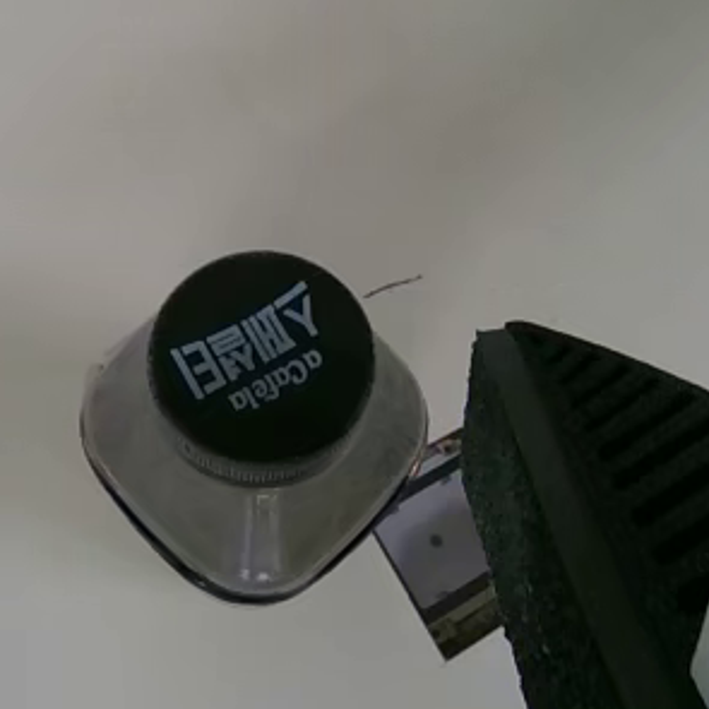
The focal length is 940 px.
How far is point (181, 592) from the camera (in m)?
0.301
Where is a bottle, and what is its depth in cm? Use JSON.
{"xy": [251, 426], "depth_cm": 15.5}
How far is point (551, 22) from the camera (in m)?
0.385
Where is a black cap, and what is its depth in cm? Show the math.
Location: (263, 337)
Edges: (179, 429), (348, 290)
Size in pixels = sqrt((348 - 179)**2 + (429 - 290)**2) = 219 px
True size ~ 3.8 cm
Distance = focal length * true size / size in pixels = 940 * 3.8 / 219 = 16.3 cm
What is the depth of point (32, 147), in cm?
35.7
